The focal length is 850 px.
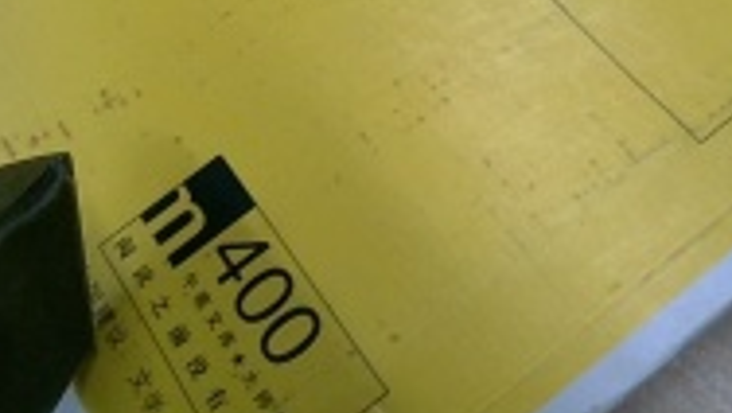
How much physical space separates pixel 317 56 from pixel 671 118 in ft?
0.14

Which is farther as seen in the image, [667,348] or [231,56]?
[231,56]

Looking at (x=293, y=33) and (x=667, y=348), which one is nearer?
(x=667, y=348)

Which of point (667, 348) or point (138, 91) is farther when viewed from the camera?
point (138, 91)

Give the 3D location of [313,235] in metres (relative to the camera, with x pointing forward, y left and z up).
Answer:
(0.099, 0.006, -0.003)

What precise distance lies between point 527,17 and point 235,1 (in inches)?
1.51

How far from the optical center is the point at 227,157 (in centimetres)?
10.5

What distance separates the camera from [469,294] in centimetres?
9.3

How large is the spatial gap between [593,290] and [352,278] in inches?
1.05

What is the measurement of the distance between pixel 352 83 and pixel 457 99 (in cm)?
1.3

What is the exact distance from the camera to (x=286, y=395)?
9.4 centimetres

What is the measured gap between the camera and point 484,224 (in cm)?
9.5

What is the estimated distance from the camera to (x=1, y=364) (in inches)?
2.79

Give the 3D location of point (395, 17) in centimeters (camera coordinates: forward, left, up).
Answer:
(10.6, -0.4, 2.4)

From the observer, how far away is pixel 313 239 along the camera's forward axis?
0.10 meters

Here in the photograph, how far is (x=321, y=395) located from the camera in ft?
0.31

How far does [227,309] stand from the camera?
9.9cm

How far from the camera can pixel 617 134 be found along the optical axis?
9.5 centimetres

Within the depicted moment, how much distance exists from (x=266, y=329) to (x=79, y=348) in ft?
0.07

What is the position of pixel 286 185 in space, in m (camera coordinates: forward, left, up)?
(0.102, 0.009, 0.003)
